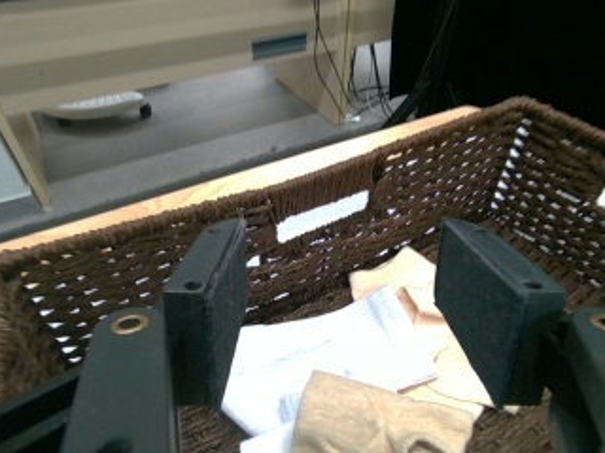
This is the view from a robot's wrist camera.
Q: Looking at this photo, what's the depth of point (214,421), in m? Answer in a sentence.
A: The range from the camera to point (214,421) is 0.248 meters.
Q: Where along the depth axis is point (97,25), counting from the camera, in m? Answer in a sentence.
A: The z-distance from the camera to point (97,25) is 1.159 meters.
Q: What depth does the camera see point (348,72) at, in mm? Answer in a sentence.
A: Point (348,72) lies at roughly 1681 millimeters from the camera.
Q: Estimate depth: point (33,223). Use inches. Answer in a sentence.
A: Measured from the camera, point (33,223) is 51.3 inches away.
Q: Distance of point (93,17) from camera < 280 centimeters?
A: yes
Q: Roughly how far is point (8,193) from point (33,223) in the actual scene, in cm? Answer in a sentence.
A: The Euclidean distance from point (8,193) to point (33,223) measures 12.2 centimeters.
